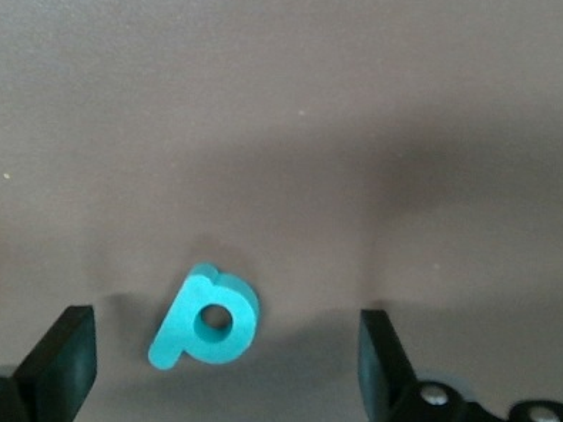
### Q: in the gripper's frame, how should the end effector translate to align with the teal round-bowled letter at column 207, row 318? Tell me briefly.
Move 0.7 cm to the left and 0.4 cm up.

